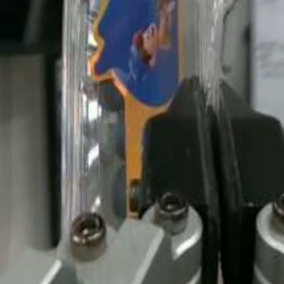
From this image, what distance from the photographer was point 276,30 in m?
2.313

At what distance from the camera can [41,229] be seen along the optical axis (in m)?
1.319

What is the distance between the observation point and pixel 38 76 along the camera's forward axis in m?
1.243

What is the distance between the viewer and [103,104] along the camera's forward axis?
0.574 feet

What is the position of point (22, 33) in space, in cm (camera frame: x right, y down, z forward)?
(-24.2, -16.6, 86.4)

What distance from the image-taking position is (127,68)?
17.0cm

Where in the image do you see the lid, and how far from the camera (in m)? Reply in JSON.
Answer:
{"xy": [138, 10], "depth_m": 0.168}

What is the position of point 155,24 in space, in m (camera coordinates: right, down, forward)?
(0.005, -0.034, 0.163)

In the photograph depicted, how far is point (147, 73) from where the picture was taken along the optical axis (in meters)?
0.165

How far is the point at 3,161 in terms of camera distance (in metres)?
1.044

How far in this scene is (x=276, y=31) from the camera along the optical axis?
7.592ft
